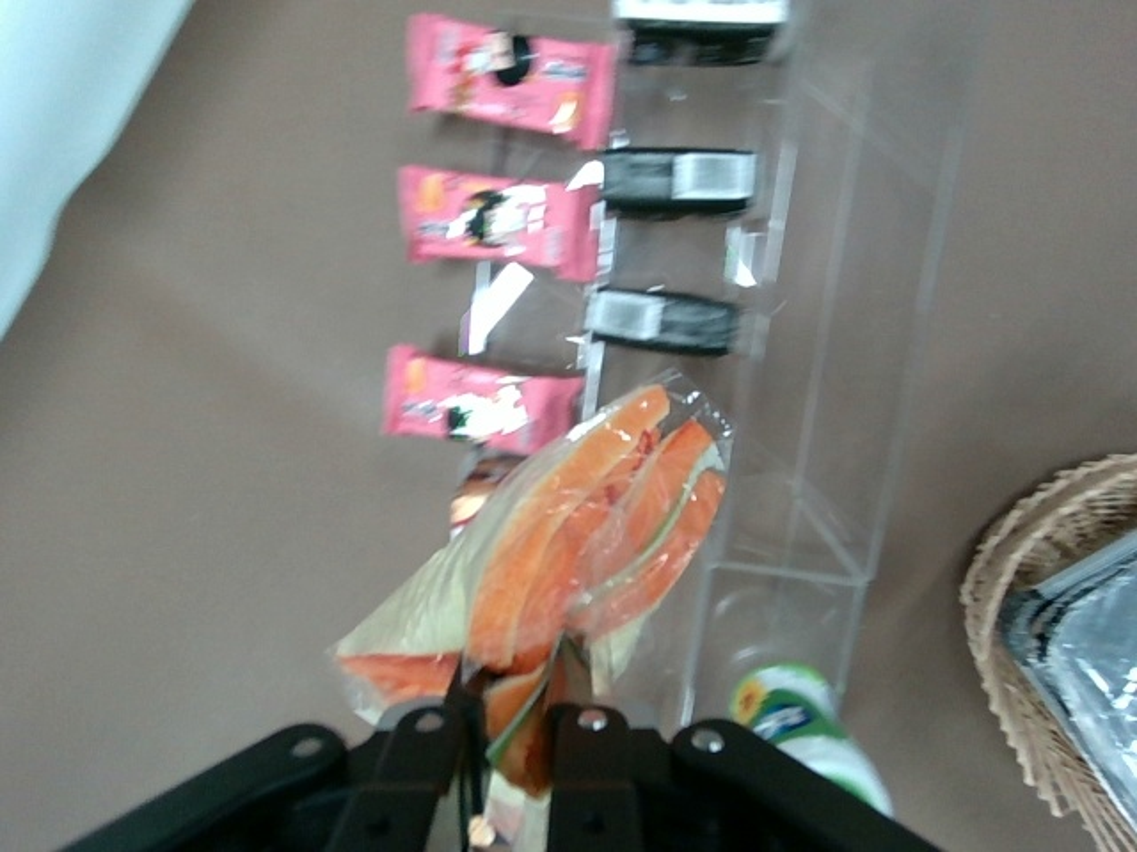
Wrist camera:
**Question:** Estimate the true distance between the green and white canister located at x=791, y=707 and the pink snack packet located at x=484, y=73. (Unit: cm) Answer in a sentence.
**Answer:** The segment joining the green and white canister located at x=791, y=707 and the pink snack packet located at x=484, y=73 has a length of 37.5 centimeters.

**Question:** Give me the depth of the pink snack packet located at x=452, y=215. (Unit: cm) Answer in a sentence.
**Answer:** The pink snack packet located at x=452, y=215 has a depth from the camera of 40.8 centimeters.

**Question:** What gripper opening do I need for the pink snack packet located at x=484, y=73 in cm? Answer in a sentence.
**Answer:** The pink snack packet located at x=484, y=73 is approximately 4.8 centimeters in width.

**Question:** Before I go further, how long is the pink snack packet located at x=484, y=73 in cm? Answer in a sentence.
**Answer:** A ruler laid along the pink snack packet located at x=484, y=73 would read about 12.1 centimeters.

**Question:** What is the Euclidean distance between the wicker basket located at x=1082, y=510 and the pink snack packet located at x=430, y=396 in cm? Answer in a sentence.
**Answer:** Going straight from the wicker basket located at x=1082, y=510 to the pink snack packet located at x=430, y=396 covers 44.4 centimeters.

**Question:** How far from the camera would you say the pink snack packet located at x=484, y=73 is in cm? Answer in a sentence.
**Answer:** Measured from the camera, the pink snack packet located at x=484, y=73 is 39.1 centimeters away.

